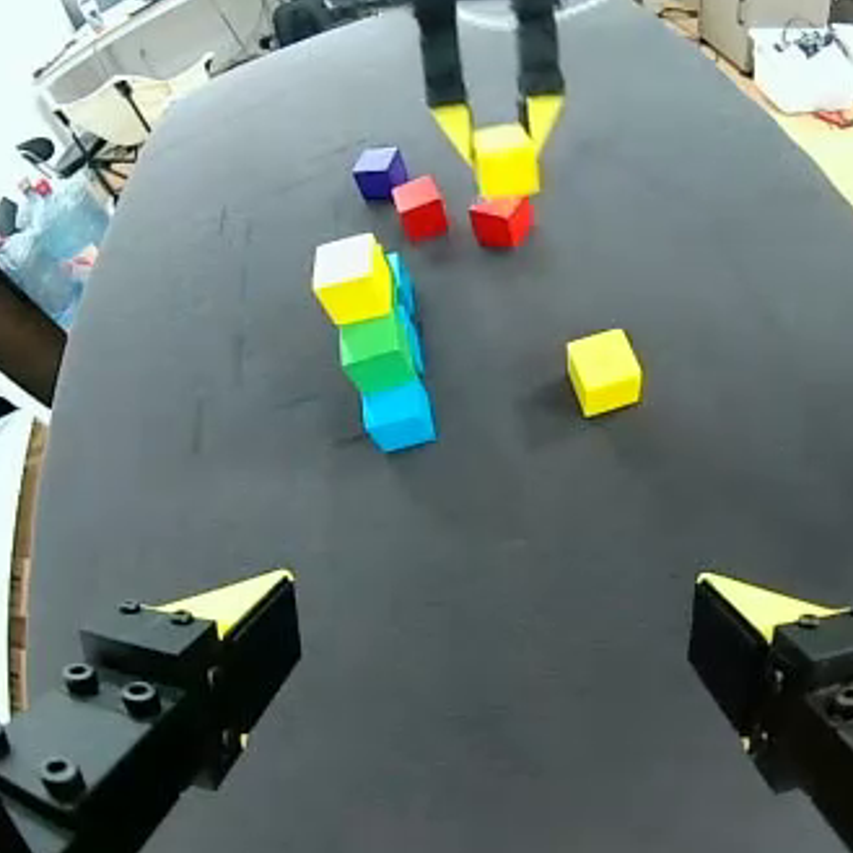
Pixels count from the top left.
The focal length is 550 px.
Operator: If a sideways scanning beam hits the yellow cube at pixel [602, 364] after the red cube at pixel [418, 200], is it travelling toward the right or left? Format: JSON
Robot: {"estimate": "right"}
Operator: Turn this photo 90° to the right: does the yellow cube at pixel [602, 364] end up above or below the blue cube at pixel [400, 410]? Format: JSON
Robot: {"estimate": "below"}
